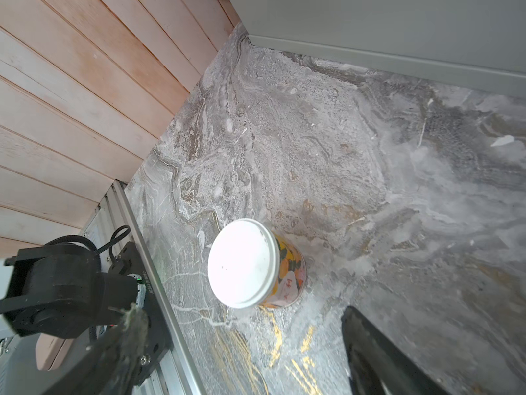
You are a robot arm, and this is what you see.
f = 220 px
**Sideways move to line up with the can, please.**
right by 0.3 in

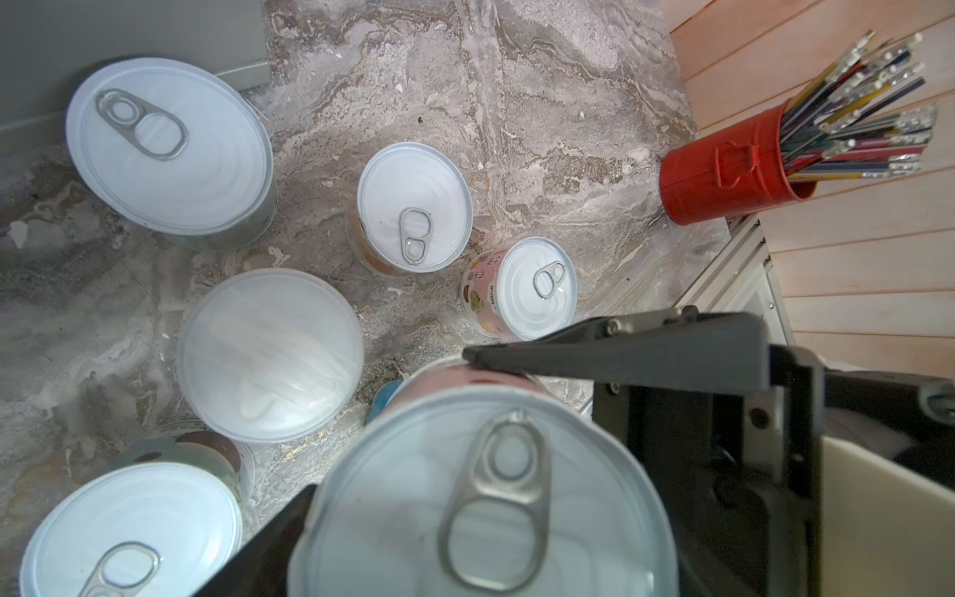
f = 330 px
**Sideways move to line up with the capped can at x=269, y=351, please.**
left by 3.5 in

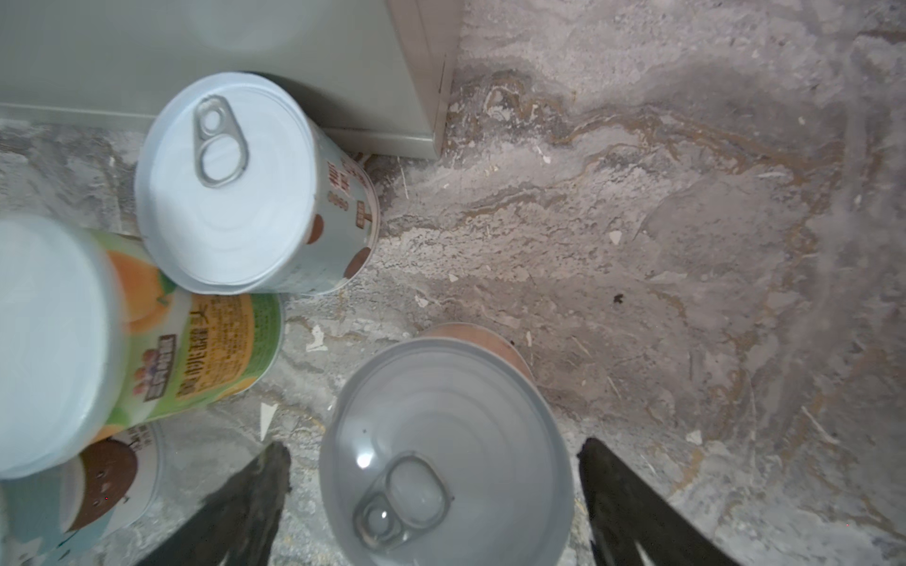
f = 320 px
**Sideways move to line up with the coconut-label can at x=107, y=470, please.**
left by 6.2 in

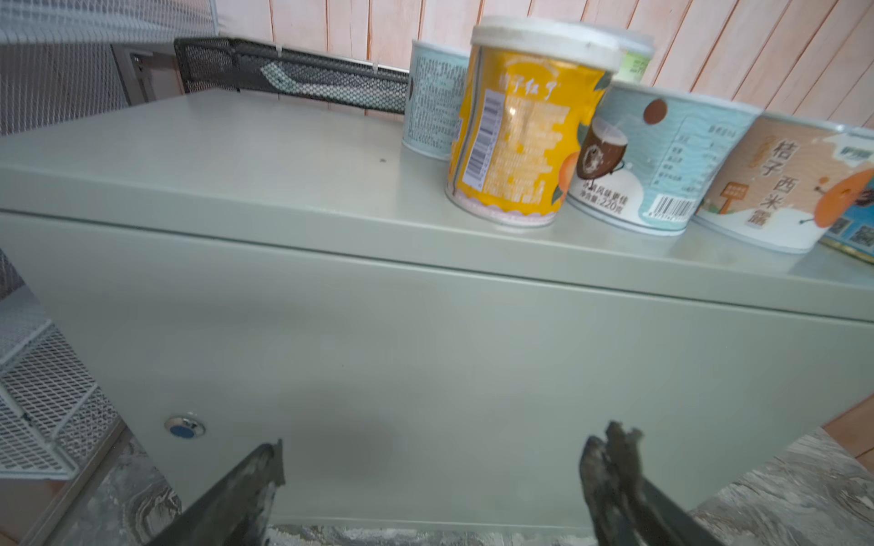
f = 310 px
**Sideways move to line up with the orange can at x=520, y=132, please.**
right by 1.6 in

